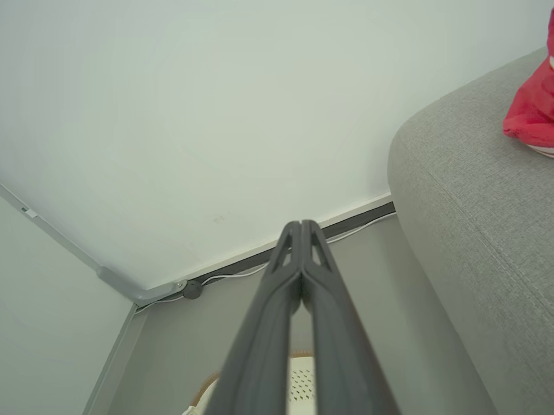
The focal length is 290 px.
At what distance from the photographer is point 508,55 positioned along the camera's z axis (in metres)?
0.491

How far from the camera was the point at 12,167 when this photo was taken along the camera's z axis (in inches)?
26.47

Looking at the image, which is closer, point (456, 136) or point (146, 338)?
point (456, 136)

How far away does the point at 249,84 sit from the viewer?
55.2 centimetres

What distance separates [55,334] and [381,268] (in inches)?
30.15

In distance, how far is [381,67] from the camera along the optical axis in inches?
20.52

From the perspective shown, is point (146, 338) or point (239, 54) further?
point (146, 338)

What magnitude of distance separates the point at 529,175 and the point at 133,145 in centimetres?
67.9

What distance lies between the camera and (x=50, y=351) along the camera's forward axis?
2.132 ft

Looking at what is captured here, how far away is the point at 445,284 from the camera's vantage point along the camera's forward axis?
1.020 ft

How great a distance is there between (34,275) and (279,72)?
728 millimetres

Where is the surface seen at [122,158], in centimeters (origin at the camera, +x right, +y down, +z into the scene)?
(-34.7, -11.2, 65.6)

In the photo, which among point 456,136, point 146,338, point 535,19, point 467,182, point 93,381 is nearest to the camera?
point 467,182

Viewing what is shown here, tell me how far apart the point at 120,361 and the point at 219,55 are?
0.821m

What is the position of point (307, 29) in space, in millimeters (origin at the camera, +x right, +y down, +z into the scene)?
(53, -313, 490)

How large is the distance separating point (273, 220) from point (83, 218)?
1.618ft

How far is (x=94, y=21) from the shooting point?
1.621 ft

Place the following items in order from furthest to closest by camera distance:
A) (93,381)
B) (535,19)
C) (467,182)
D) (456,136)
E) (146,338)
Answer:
(146,338)
(93,381)
(535,19)
(456,136)
(467,182)

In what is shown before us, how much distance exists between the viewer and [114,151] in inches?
25.52

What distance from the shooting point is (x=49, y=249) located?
73.9cm

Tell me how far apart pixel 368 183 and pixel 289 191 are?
19.1 cm

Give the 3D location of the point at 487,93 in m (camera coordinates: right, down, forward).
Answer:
(0.261, -0.142, 0.334)

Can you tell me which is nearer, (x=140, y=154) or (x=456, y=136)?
(x=456, y=136)
